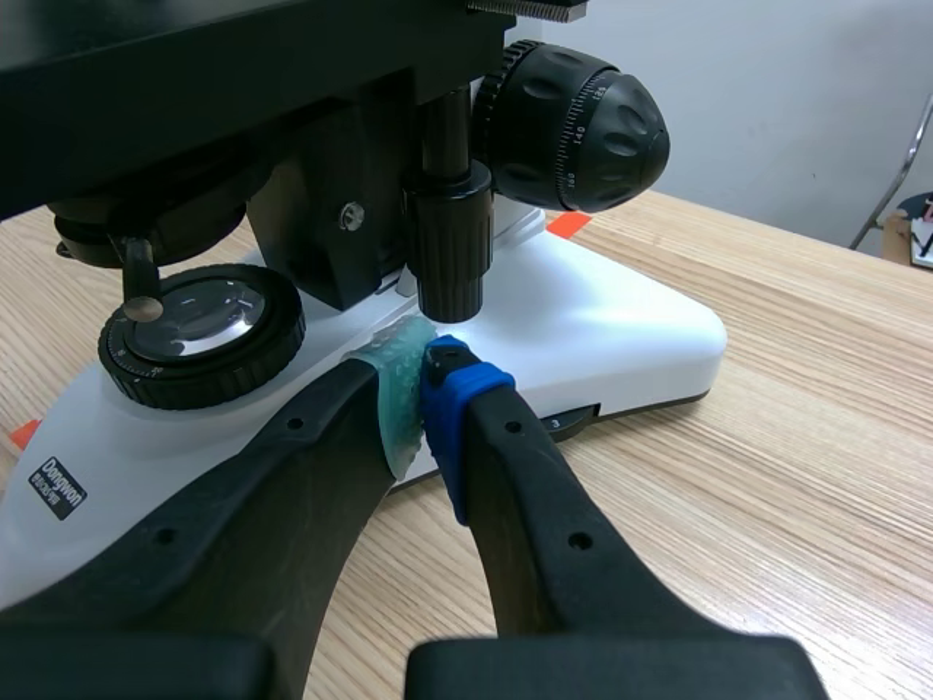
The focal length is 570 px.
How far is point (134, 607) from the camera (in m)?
0.056
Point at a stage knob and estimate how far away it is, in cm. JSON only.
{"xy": [569, 130], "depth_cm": 18.0}
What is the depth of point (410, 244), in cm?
16.9
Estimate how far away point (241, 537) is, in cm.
7.0
